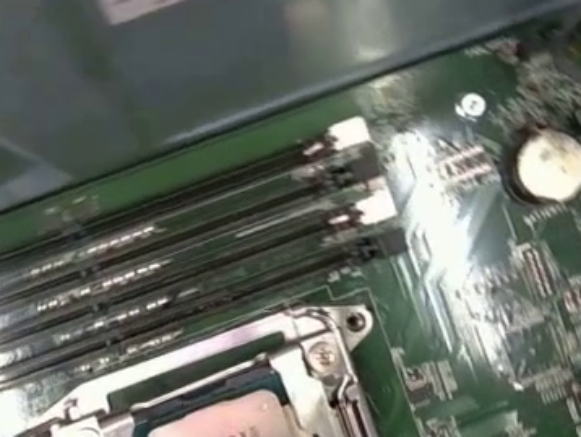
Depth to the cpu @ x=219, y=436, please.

17.3 cm

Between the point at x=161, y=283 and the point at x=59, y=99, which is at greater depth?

the point at x=161, y=283

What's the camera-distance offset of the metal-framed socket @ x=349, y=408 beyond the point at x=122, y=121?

4.7 cm

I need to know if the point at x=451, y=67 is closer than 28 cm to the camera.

yes

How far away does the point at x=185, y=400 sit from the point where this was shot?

17.6 cm

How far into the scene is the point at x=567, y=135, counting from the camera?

19.2 cm

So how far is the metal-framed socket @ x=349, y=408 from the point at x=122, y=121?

10.2 cm

